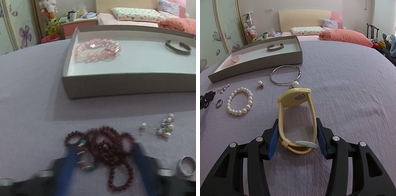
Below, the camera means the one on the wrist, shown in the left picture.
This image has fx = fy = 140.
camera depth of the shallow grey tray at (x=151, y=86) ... 16.2 cm
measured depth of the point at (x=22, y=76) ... 22.5 cm
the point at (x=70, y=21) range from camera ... 160.6 cm
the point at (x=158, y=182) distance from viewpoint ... 6.2 cm
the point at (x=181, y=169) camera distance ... 9.9 cm
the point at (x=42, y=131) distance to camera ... 14.1 cm
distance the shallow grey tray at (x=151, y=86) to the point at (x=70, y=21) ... 181.7 cm
